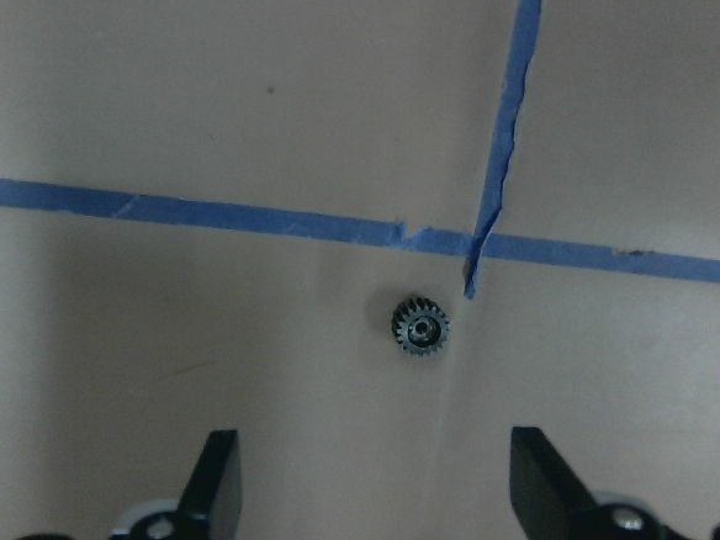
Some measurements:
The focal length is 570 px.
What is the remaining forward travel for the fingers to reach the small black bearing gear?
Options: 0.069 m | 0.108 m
0.069 m
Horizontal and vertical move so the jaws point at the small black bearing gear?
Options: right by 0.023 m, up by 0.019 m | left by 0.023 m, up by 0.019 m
right by 0.023 m, up by 0.019 m
